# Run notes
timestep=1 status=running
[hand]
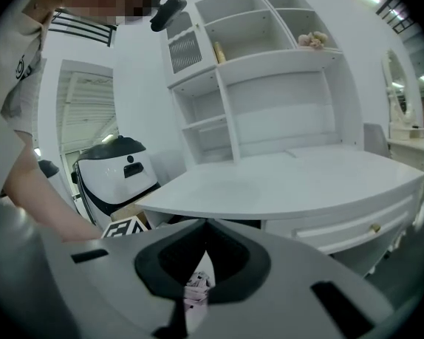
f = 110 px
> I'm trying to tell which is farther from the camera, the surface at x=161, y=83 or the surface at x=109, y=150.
the surface at x=161, y=83
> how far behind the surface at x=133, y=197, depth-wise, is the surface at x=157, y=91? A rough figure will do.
approx. 5 inches
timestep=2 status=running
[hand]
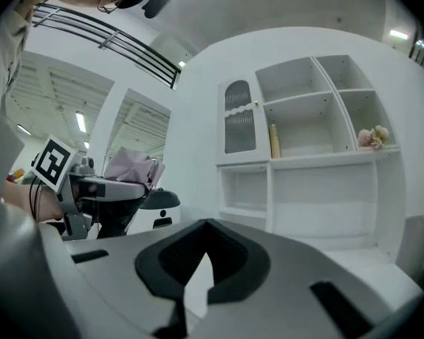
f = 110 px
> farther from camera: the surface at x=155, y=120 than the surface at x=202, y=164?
yes
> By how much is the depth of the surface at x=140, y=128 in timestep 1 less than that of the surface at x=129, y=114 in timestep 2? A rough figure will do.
35 inches
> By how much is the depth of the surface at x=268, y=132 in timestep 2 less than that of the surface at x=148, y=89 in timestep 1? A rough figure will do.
11 inches
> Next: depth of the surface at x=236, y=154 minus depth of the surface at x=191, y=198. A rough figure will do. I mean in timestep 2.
approx. -20 inches
